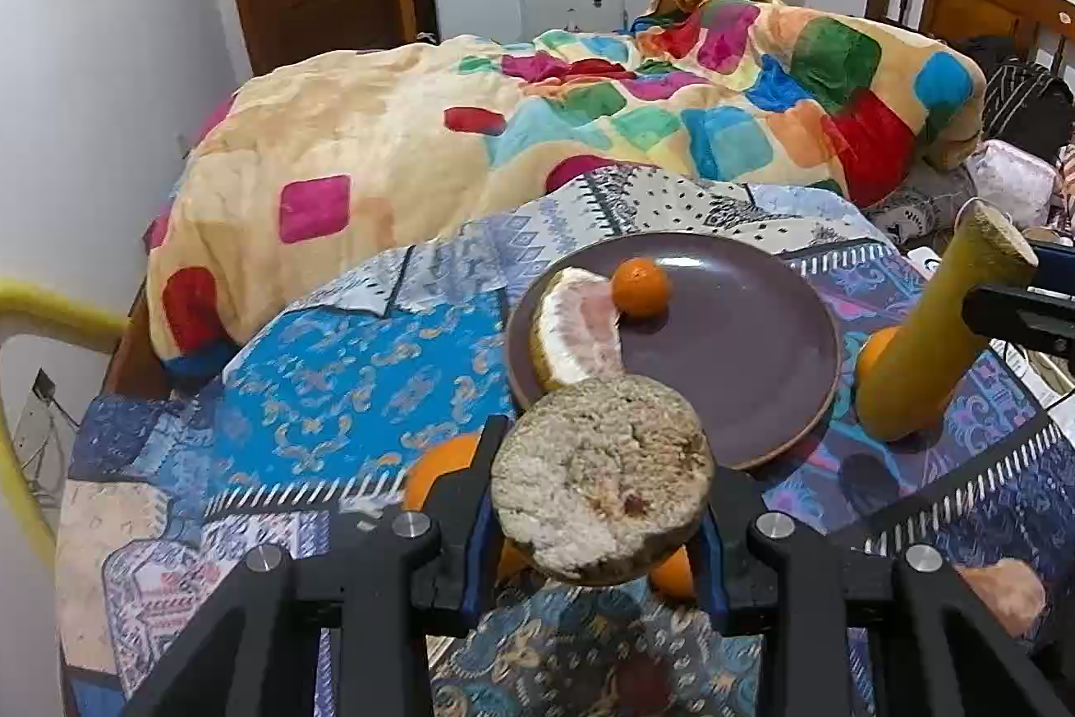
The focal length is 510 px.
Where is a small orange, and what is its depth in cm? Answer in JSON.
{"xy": [640, 287], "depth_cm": 30.3}
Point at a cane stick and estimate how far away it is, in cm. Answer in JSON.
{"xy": [601, 491], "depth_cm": 7.0}
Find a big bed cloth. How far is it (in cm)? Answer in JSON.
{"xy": [307, 364], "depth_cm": 29.8}
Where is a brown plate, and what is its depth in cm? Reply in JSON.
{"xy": [741, 347], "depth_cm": 29.7}
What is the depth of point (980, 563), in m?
0.18
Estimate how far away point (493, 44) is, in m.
0.94
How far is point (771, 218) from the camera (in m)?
0.43
